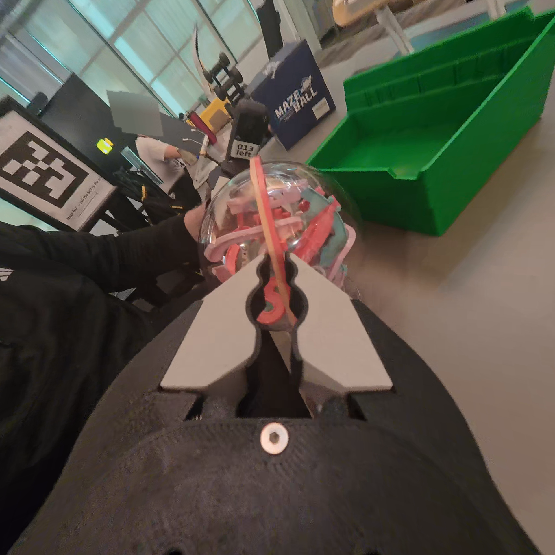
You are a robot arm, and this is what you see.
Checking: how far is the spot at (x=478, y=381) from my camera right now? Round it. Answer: About 18 cm from the camera.
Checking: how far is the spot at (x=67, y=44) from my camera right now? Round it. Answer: About 350 cm from the camera.
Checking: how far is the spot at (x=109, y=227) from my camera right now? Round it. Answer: About 142 cm from the camera.
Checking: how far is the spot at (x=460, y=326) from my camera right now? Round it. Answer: About 20 cm from the camera.
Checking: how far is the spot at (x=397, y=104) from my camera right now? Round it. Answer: About 37 cm from the camera.
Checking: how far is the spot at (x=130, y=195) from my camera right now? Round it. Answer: About 111 cm from the camera.
